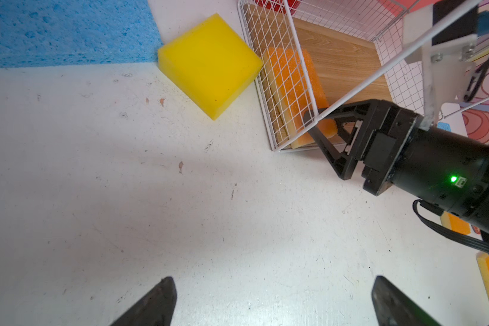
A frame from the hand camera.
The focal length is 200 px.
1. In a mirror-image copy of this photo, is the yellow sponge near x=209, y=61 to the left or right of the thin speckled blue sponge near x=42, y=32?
left
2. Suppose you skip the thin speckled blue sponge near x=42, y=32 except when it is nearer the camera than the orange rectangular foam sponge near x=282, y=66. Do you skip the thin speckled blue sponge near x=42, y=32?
no
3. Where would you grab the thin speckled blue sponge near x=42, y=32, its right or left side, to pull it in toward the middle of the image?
right
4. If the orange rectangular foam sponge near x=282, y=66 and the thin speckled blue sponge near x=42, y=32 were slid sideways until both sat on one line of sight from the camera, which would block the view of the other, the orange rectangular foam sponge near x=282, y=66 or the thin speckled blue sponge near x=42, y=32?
the thin speckled blue sponge
